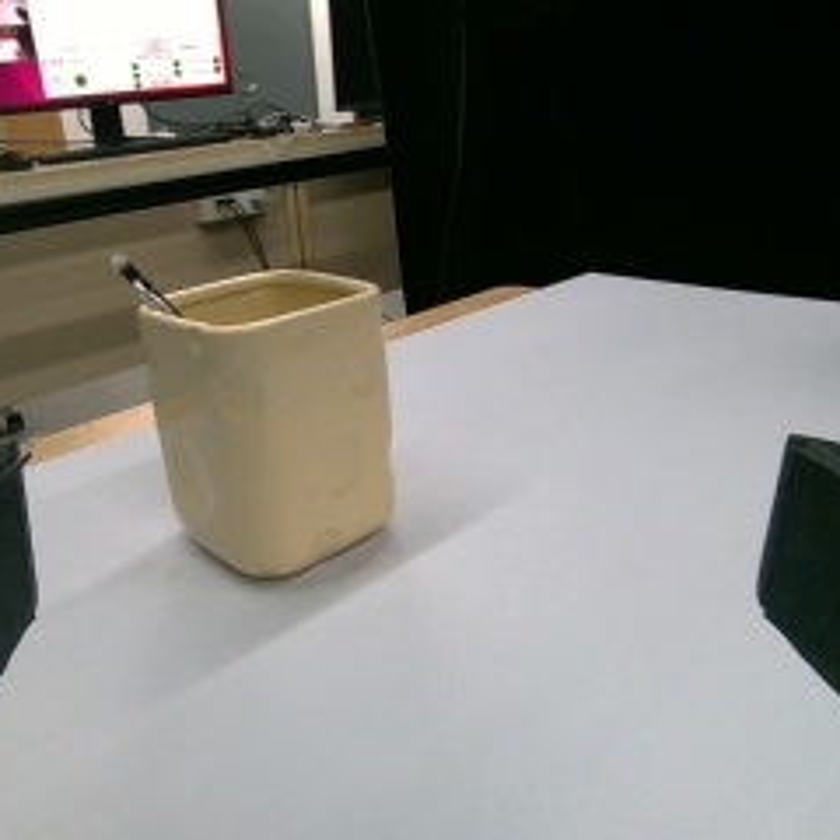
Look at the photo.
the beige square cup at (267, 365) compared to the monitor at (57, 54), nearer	beige square cup
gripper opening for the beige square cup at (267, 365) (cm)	9.5
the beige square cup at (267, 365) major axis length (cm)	13.5
